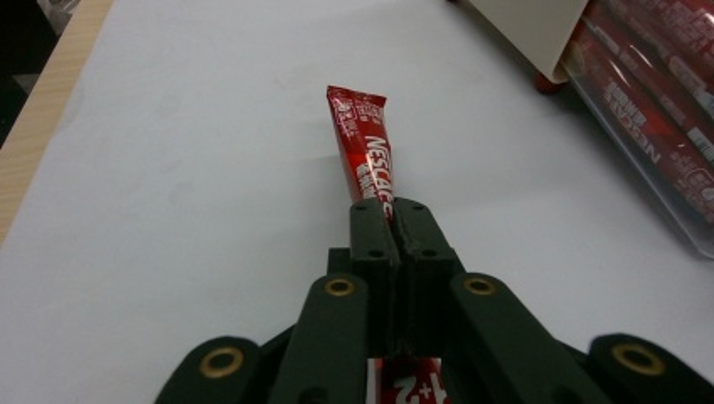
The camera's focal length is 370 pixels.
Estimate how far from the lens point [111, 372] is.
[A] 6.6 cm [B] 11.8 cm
[B] 11.8 cm
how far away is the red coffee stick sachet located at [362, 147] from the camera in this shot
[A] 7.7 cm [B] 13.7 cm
[B] 13.7 cm
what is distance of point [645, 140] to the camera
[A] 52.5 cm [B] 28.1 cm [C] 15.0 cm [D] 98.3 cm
[C] 15.0 cm
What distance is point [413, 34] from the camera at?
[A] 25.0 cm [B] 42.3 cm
[A] 25.0 cm
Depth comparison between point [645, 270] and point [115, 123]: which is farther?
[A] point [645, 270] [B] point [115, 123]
[B] point [115, 123]
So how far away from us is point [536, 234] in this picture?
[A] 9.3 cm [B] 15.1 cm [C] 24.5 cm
[B] 15.1 cm
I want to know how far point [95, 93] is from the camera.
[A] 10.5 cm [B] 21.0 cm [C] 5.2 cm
[B] 21.0 cm
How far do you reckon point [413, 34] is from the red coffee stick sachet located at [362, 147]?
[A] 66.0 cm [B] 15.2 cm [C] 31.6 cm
[B] 15.2 cm
